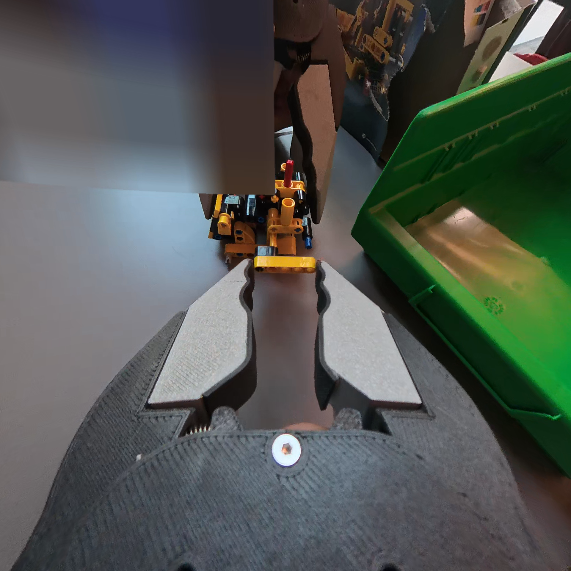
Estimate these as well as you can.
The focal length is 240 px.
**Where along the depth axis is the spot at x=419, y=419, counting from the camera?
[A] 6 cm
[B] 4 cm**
A

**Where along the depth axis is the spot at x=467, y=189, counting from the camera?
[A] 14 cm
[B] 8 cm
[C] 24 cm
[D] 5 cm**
C

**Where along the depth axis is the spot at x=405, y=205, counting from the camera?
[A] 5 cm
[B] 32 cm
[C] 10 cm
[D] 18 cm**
D

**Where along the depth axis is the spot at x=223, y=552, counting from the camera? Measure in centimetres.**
4 cm

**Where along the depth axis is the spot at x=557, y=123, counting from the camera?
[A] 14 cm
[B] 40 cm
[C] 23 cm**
C

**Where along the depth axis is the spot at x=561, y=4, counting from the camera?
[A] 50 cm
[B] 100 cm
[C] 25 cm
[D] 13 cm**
B

